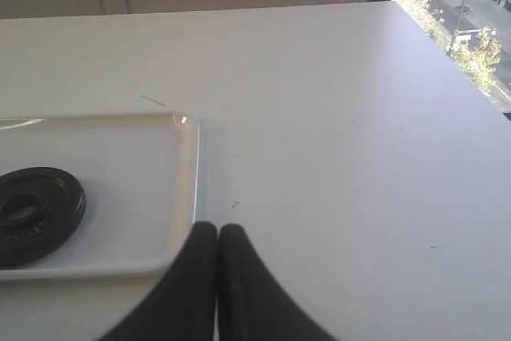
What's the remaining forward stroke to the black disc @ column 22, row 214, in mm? 214 mm
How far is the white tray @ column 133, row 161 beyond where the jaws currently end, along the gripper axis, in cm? 28.3 cm
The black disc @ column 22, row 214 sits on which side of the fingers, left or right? left
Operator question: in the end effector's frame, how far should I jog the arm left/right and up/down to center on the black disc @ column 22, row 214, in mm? left 152 mm, down 113 mm
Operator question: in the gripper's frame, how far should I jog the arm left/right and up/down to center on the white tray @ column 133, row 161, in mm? left 75 mm, down 98 mm
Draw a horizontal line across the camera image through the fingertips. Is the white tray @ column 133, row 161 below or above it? above
